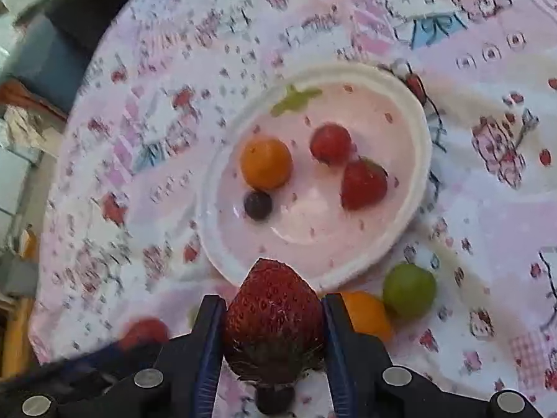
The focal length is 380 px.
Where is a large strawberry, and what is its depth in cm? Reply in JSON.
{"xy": [272, 332], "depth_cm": 10.0}
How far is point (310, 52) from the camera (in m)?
0.339
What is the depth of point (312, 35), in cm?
35.6
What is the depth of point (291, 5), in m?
0.411
